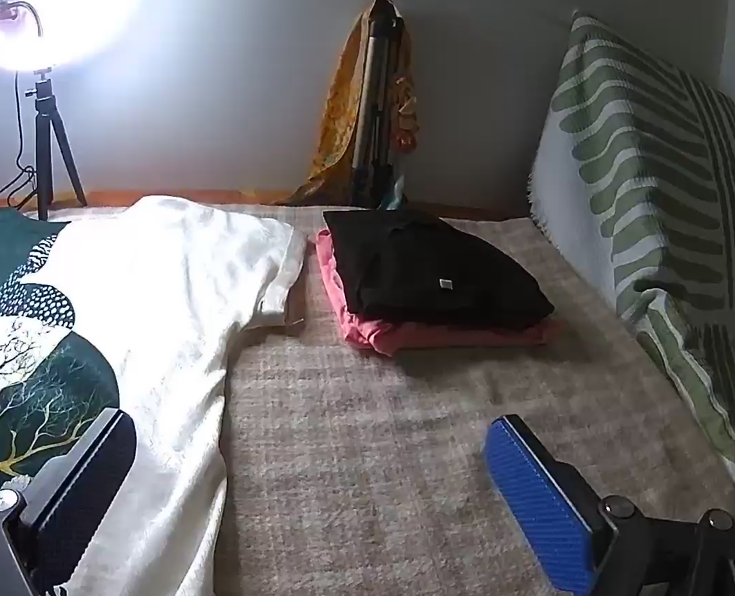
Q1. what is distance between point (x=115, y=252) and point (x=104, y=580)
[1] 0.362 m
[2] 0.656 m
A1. 1

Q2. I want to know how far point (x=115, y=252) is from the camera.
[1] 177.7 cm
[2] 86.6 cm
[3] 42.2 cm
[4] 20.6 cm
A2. 3

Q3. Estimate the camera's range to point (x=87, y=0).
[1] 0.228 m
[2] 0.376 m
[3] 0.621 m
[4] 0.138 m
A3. 2

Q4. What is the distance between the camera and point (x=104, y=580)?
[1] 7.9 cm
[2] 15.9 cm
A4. 2

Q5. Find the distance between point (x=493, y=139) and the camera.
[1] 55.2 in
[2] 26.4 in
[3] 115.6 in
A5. 2

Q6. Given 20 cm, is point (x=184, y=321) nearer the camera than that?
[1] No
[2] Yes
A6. 1

